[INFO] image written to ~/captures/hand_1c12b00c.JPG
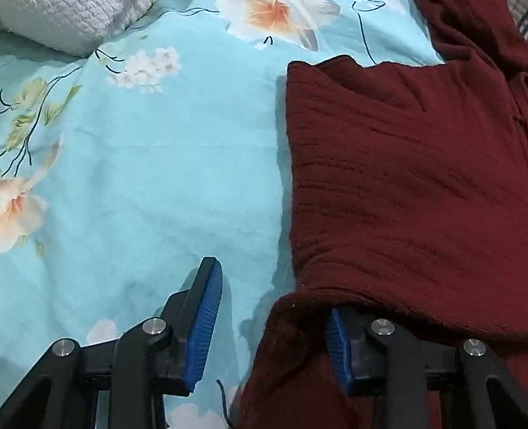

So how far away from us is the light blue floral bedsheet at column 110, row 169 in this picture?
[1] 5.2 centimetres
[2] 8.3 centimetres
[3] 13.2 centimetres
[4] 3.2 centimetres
[3] 13.2 centimetres

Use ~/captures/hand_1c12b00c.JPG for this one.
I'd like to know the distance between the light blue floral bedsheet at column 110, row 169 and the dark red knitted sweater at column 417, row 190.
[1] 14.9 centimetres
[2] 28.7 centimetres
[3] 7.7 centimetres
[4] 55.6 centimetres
[1] 14.9 centimetres

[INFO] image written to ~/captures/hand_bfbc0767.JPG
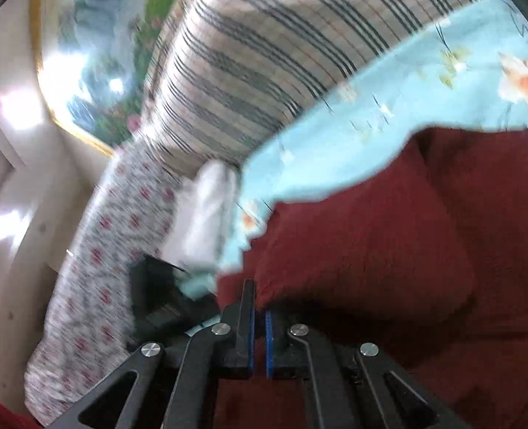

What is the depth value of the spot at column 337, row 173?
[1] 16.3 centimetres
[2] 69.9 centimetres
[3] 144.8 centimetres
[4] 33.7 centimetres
[4] 33.7 centimetres

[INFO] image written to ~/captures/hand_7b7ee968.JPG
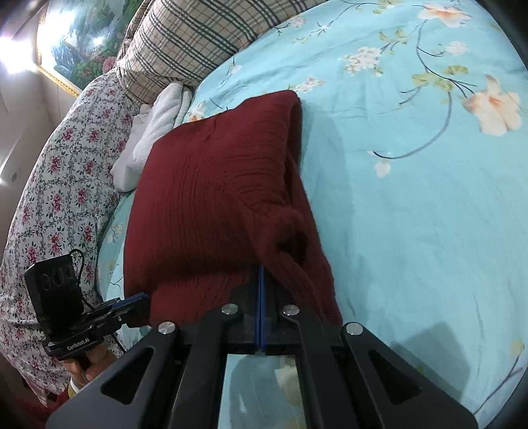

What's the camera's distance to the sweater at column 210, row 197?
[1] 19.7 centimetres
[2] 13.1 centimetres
[2] 13.1 centimetres

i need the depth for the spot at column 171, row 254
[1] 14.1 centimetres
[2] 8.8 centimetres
[1] 14.1 centimetres

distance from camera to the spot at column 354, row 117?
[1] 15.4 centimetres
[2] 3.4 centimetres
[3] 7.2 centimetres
[1] 15.4 centimetres

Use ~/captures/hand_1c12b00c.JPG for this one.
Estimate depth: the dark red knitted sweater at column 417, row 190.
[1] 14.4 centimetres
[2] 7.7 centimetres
[1] 14.4 centimetres

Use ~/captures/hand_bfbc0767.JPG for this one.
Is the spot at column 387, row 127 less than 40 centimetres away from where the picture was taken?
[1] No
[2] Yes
[2] Yes

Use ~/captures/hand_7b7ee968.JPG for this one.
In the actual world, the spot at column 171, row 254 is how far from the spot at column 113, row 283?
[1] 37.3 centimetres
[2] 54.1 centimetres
[1] 37.3 centimetres

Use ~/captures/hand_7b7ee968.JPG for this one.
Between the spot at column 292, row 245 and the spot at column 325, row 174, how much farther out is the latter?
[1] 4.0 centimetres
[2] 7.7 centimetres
[1] 4.0 centimetres

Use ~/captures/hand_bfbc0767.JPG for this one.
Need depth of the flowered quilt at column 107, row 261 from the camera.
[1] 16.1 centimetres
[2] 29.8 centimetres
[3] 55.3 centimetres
[3] 55.3 centimetres

